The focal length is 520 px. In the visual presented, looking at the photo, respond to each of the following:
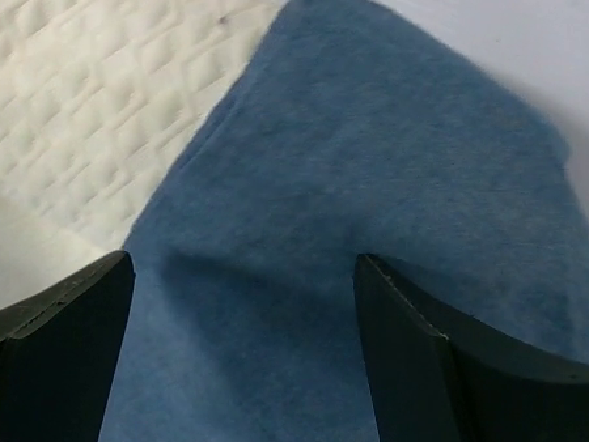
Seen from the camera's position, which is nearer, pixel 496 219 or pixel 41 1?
pixel 496 219

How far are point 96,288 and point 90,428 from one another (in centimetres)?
3.1

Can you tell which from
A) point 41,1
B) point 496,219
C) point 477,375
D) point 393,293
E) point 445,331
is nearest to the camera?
point 477,375

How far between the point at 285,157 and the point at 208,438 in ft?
0.311

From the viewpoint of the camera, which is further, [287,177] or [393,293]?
[287,177]

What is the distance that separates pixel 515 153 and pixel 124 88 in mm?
125

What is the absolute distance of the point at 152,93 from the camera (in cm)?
16.9

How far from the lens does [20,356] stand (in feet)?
0.261

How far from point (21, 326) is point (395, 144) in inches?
4.14

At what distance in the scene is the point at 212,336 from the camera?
0.159m

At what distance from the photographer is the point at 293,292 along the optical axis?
0.516 ft

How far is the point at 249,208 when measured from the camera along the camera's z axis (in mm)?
152

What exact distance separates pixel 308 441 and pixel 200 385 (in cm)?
3.8

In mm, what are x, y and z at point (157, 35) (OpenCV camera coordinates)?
(-46, -62, 166)

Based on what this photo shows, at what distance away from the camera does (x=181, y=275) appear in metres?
0.156

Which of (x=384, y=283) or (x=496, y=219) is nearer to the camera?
(x=384, y=283)

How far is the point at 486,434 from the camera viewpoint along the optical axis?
0.066m

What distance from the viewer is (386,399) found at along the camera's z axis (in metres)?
0.115

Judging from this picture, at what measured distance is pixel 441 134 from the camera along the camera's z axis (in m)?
0.147

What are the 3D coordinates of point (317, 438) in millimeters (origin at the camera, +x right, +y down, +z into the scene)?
(7, 68, 163)

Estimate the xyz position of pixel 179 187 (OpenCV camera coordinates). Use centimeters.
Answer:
(-3.4, -1.0, 15.2)

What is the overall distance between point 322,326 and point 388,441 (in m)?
0.049

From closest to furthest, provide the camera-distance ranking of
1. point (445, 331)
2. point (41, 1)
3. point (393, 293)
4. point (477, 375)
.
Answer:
1. point (477, 375)
2. point (445, 331)
3. point (393, 293)
4. point (41, 1)
